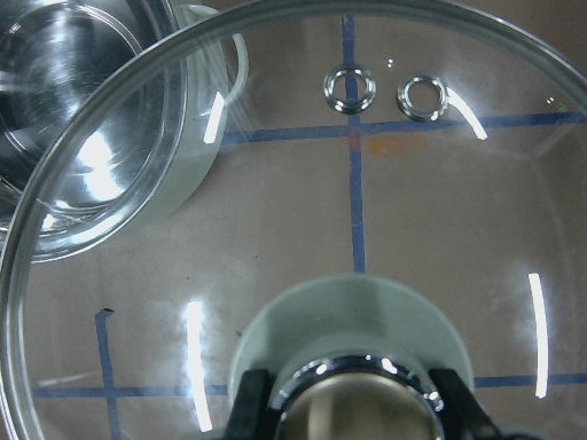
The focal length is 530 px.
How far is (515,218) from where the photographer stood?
0.458 m

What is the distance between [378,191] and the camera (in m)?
0.465

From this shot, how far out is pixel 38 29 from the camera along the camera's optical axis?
0.426 m

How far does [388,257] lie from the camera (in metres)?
0.475

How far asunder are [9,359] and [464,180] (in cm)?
37.2

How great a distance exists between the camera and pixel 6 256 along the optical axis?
0.625 ft

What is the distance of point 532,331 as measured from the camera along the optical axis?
1.561 feet

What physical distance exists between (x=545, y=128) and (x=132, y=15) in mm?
347

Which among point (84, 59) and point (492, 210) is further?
point (492, 210)

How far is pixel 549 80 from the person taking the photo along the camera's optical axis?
0.181 metres

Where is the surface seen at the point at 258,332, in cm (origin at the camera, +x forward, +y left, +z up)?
(15.1, 1.0, -3.2)

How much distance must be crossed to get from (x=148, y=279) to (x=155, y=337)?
5.7 cm

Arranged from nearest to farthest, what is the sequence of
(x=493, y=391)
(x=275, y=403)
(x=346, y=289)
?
(x=275, y=403), (x=346, y=289), (x=493, y=391)

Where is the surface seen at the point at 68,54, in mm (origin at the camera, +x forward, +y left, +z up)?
(432, 181, 134)

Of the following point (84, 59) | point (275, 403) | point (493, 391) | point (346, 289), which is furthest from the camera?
point (493, 391)

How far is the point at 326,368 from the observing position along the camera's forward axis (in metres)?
0.127

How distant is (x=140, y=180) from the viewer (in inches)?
13.66

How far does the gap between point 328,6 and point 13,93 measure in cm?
35.1

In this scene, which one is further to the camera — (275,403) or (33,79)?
(33,79)

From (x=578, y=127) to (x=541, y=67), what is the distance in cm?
30.2

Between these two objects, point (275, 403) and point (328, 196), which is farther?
point (328, 196)

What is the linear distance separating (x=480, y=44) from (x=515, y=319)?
13.93 inches

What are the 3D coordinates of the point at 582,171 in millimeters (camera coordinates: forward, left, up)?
(444, -245, 41)
